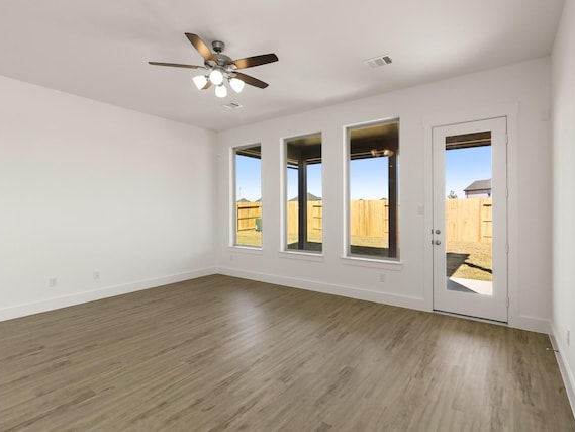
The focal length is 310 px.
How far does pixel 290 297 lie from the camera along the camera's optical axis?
15.5 feet

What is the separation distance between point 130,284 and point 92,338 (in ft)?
6.27

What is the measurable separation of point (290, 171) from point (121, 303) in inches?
137

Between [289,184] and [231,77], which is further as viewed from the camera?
[289,184]

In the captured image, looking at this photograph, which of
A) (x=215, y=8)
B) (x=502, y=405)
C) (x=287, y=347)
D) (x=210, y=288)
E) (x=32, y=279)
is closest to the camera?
(x=502, y=405)

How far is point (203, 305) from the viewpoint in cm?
444

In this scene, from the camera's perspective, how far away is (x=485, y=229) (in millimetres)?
3609

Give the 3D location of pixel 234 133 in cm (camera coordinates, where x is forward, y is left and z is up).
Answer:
(627, 107, 169)

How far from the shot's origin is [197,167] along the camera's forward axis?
20.5 feet

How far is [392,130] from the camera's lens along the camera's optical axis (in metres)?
4.59

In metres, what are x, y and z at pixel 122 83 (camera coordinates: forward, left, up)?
(4.06, 2.16, 1.73)

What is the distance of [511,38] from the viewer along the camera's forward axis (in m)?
2.91

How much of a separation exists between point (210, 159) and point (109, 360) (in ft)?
14.5

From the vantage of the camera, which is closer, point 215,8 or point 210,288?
point 215,8

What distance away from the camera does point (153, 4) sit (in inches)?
98.7

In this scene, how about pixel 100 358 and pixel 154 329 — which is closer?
pixel 100 358

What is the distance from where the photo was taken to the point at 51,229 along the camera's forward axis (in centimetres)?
432

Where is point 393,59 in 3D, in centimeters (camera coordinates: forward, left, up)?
(334, -117, 173)

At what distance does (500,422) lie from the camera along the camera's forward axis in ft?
6.32

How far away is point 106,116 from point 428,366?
5444 millimetres

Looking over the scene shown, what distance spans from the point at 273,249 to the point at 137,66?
348 centimetres

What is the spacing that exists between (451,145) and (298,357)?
3153 millimetres

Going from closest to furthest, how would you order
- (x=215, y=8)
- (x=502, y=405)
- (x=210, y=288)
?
(x=502, y=405) < (x=215, y=8) < (x=210, y=288)
